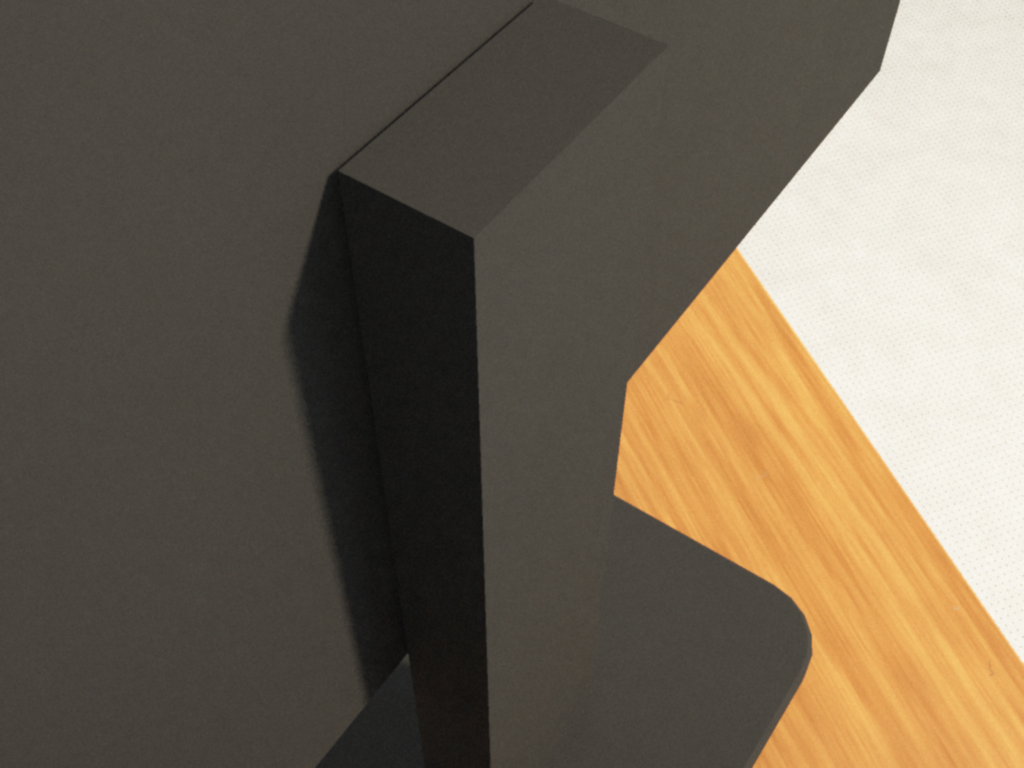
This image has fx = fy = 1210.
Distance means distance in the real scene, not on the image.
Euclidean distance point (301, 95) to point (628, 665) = 0.298 metres.
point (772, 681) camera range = 0.418 metres.
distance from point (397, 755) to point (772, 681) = 0.131 metres.
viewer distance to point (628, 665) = 0.422 metres.
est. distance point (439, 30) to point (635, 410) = 0.329 metres.
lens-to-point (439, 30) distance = 0.189 metres.
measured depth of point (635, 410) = 0.504 metres.
